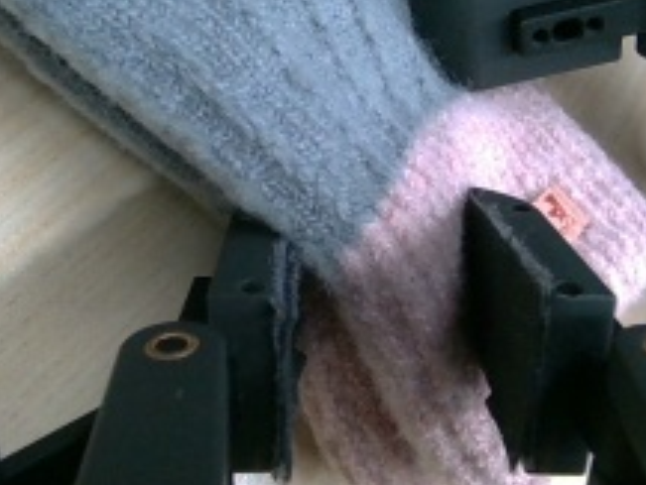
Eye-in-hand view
For point <43, 254> versus point <394, 40>, closer to the camera is point <43, 254>.
In the real scene, point <43, 254> and point <28, 28> are separated by 1.3 in, point to point.
Between point <233, 313> and point <394, 40>, the distance is 2.8 in.
As for point <266, 185> and point <593, 40>, the farther away is point <593, 40>.
The Euclidean distance from point <266, 185> to point <385, 215> measures 0.8 in.
Along the camera's viewing axis, point <233, 313> is 2.8 in out.
